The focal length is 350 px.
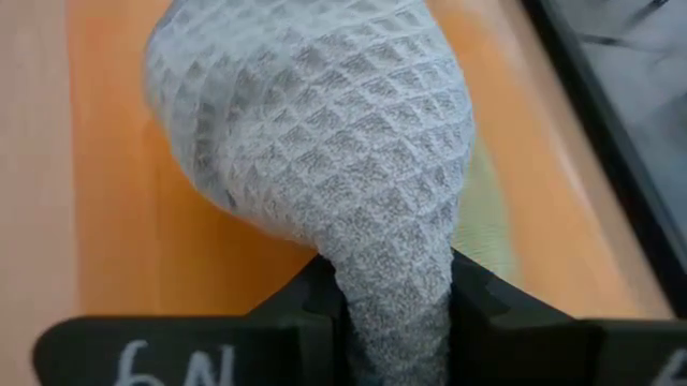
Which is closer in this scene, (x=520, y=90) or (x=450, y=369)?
(x=450, y=369)

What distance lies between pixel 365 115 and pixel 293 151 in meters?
0.018

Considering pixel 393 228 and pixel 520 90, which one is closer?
pixel 393 228

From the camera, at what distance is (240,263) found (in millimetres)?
165

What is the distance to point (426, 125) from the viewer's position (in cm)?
7.9

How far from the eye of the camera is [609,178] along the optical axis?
0.986 feet

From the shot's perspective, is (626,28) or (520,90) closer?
(520,90)

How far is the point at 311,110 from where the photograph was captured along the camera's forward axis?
79 millimetres

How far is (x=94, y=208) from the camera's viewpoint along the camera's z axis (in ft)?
0.516

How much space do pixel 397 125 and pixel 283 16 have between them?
0.138ft

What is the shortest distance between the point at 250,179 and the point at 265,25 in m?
0.040

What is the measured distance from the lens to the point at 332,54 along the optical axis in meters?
0.079

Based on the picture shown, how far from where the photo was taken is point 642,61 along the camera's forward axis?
6.265 ft

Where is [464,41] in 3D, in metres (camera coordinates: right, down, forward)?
(0.111, -0.141, 0.317)

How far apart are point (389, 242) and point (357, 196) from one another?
0.037 ft

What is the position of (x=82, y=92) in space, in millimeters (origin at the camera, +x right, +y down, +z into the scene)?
(-135, -53, 178)

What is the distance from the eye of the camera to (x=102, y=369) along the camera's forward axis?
3.6 centimetres

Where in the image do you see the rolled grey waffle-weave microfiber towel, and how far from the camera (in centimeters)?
(323, 140), 7.6 centimeters
